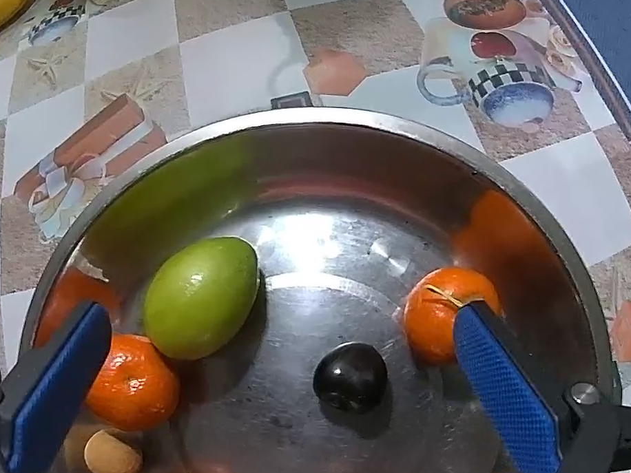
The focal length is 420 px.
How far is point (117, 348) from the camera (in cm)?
14.8
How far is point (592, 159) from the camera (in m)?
0.170
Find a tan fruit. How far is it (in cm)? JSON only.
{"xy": [110, 459], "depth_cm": 13.8}
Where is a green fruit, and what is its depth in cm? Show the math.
Pixel: (198, 301)
Opposite edges: (155, 273), (246, 318)
Span in the image = √((246 - 155)² + (318 - 273)²) = 102 px
Actual span ≈ 3.8 cm
Depth = focal length × actual span / span in the image = 420 × 3.8 / 102 = 15.6 cm
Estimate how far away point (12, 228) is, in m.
0.214
